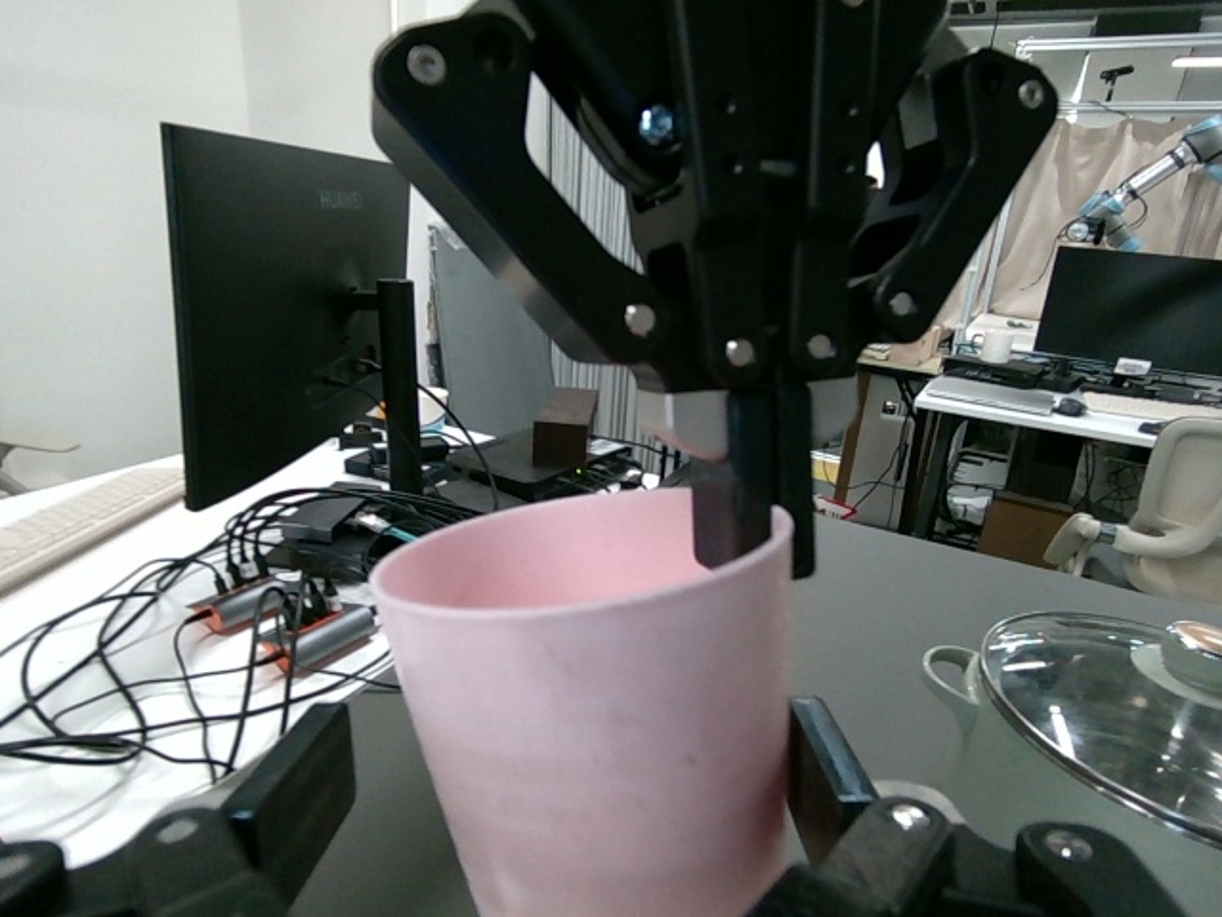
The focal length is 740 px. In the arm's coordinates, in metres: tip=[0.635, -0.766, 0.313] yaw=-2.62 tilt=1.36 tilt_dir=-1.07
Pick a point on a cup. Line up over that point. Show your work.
Cup: pixel (592, 709)
Going straight down, the gripper lands at: (570, 746)
Error right in the picture: about 0.004 m
Error up in the picture: about -0.046 m, after correcting for the viewing angle (in raw pixels, the point is above the landing spot)
Picture right, in the arm's axes = (cos(yaw), sin(yaw)) = (cos(-2.62), sin(-2.62)) = (-0.867, -0.498)
Picture up, in the arm's axes = (-sin(yaw), cos(yaw)) = (0.498, -0.867)
Move = error right * picture right + error up * picture up = 0.004 * (-0.867, -0.498) + (-0.046) * (0.498, -0.867) = (-0.026, 0.038) m
Goal = tip + move = (0.635, -0.766) + (-0.026, 0.038) = (0.609, -0.728) m
Length of the move = sqrt((-0.026)^2 + 0.038^2) = 0.046 m
Lined up before moving (within 0.02 m)? 0.046 >= 0.02, so no
